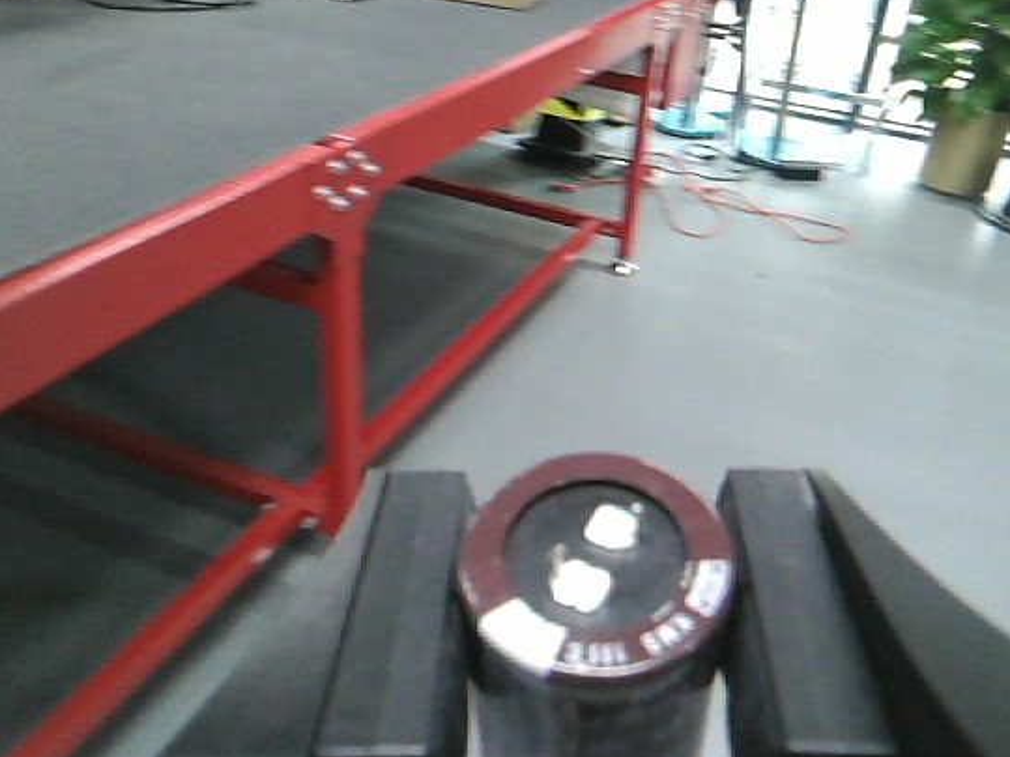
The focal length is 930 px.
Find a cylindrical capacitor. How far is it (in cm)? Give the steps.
Position in the image: (597, 563)
Endpoints: (466, 608), (728, 608)
Apparent span = 728 - 466 = 262 px
Actual span ≈ 2.6 cm
Distance from the camera = focal length × actual span / apparent span = 930 × 2.6 / 262 = 9.2 cm
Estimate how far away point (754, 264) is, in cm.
264.1
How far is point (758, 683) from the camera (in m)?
0.087
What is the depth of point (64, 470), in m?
1.699
